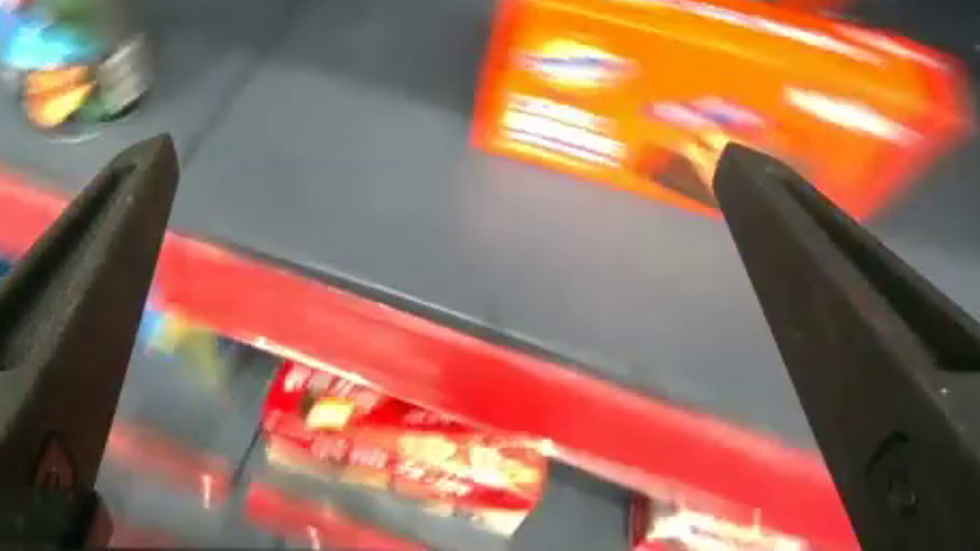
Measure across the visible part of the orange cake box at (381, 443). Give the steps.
Real span ≈ 22.4 cm
Edge pixels: (264, 407), (541, 492)
Apparent span = √((541 - 264)² + (492 - 407)²) = 290 px
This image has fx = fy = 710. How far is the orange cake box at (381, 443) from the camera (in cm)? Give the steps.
Depth = focal length · real span / apparent span = 710 · 22.4 / 290 = 54.8 cm
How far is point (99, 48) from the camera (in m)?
0.329
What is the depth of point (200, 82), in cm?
39.1
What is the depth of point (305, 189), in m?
0.349
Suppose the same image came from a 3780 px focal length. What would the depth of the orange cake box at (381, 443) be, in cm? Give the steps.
Depth = focal length · real span / apparent span = 3780 · 22.4 / 290 = 292.0 cm
